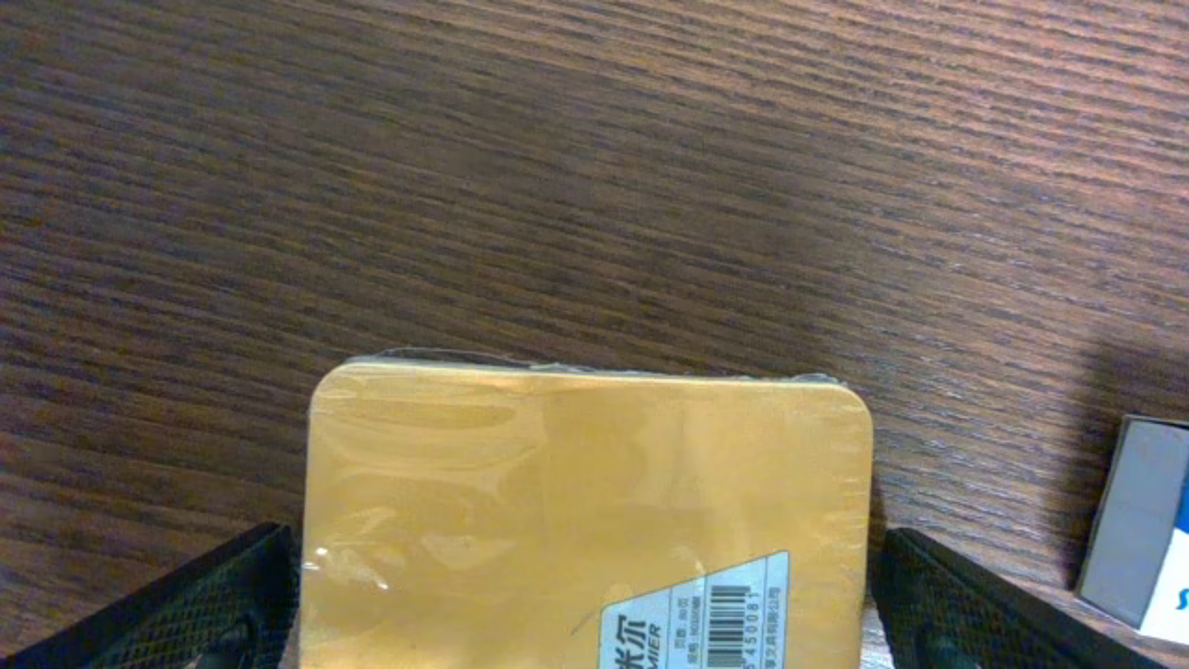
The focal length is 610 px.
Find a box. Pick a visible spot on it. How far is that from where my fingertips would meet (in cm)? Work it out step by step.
Where the fingertips would meet: at (588, 554), depth ≈ 9.5 cm
Box: at (1134, 584), depth ≈ 8.8 cm
Ahead = object depth − fingertip depth = 8.8 − 9.5 = -0.7 cm
Right of the fingertips ≈ 8.1 cm
Down from the fingertips ≈ 0.2 cm
Straight-line distance = √(ahead² + right² + down²) = √((-0.7)² + 8.1² + 0.2²) = 8.1 cm
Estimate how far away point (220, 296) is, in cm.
10.1
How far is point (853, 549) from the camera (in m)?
0.09
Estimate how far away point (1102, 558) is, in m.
0.09
